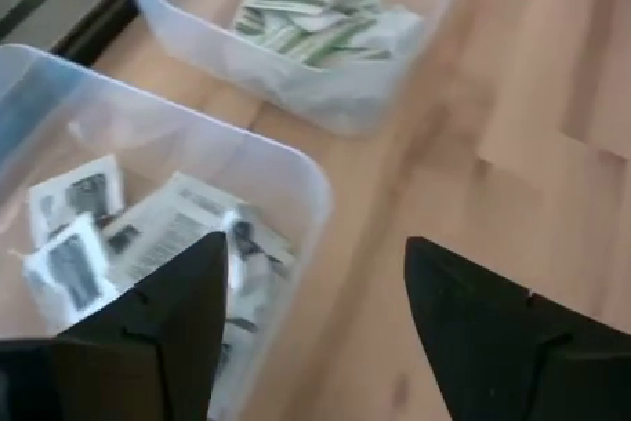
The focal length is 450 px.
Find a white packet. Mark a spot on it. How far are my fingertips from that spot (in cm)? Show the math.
Where the fingertips would meet: pixel (323, 254), depth ≈ 11.0 cm
White packet: pixel (86, 191), depth ≈ 26.5 cm
Ahead = object depth - fingertip depth = 26.5 - 11.0 = 15.5 cm
Right of the fingertips ≈ -12.6 cm
Down from the fingertips ≈ -1.0 cm
Distance = √(ahead² + right² + down²) = √(15.5² + (-12.6)² + (-1.0)²) = 20.0 cm
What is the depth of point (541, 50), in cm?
33.1
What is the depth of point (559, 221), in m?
0.267
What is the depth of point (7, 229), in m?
0.263
